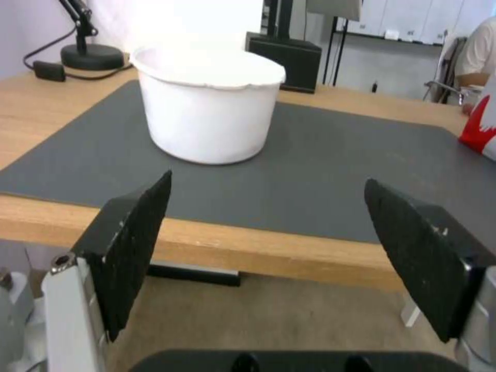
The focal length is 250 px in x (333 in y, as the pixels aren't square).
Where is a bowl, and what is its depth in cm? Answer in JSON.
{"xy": [208, 104], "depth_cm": 31.4}
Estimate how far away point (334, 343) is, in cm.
108.9
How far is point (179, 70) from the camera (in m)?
0.46
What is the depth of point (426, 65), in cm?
294.6
